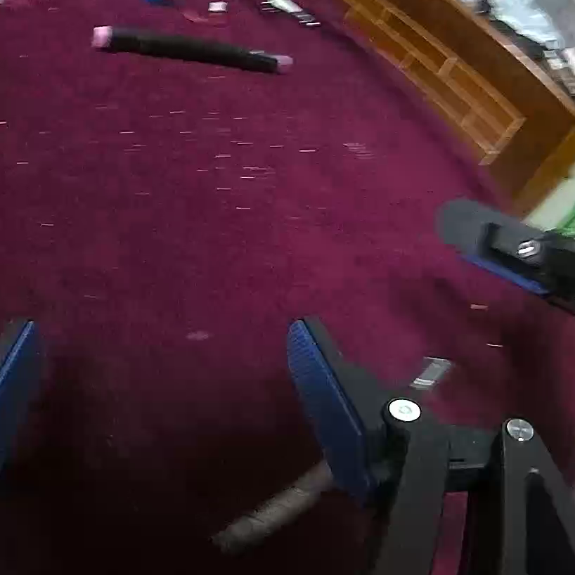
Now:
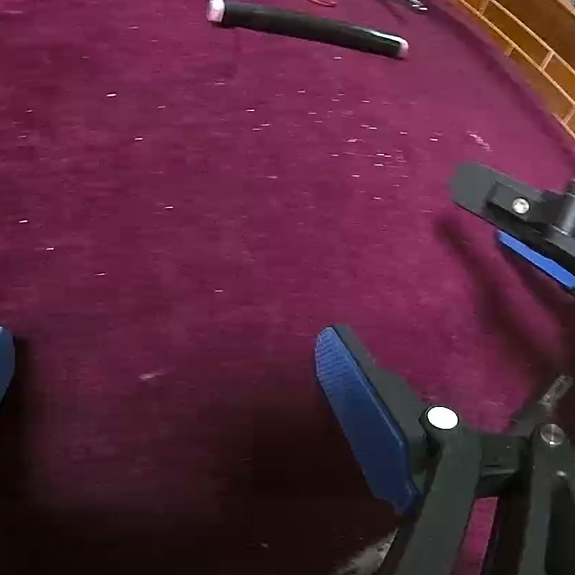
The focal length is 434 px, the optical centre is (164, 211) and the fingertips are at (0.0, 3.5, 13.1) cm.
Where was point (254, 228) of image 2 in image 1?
[125, 241]
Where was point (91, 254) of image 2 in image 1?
out of view
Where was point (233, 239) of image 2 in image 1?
[105, 251]
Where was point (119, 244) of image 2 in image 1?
[3, 260]
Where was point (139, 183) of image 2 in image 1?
[21, 203]
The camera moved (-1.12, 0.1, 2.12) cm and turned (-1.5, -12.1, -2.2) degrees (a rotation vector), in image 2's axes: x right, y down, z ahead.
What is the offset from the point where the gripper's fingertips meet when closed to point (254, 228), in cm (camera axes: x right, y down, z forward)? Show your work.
Match in image 1: (125, 241)
Lens distortion: small
With the camera's turn undone = (125, 241) rotated by (1.5, 12.1, 2.2) degrees = (216, 230)
Shift in x = 216 - 254 = -38 px
Pixels from centre = 216 - 164 = 52 px
Depth = (focal length · move right - pixels from centre · move ahead) / shift = (434 · (-1.12) - 52 · 2.12) / (-38) = (-486.08 - 110.24) / (-38) = -596.32 / (-38) = 15.7 cm
Right of the camera = (x - centre x) · depth / focal length = (254 - 164) · 15.7 / 434 = 3.3 cm
Down from the camera = (y - centre y) · depth / focal length = (228 - 211) · 15.7 / 434 = 0.6 cm
From the fingertips = (right, down, depth) - fingertips = (3.3, 0.6, 15.7) - (0.0, 3.5, 13.1) = (3.3, -2.9, 2.6) cm
Between the fingers? no
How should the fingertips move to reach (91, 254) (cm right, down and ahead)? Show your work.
Match in image 1: out of view, so can't triangulate
Depth by eye ≈ 14.0 cm
Right of the camera = (x - centre x) · depth / focal length = (91 - 164) · 14.0 / 434 = -2.4 cm
Down from the camera = (y - centre y) · depth / focal length = (254 - 211) · 14.0 / 434 = 1.4 cm
From the fingertips = (right, down, depth) - fingertips = (-2.4, 1.4, 14.0) - (0.0, 3.5, 13.1) = (-2.4, -2.1, 0.9) cm
Between the fingers? maybe
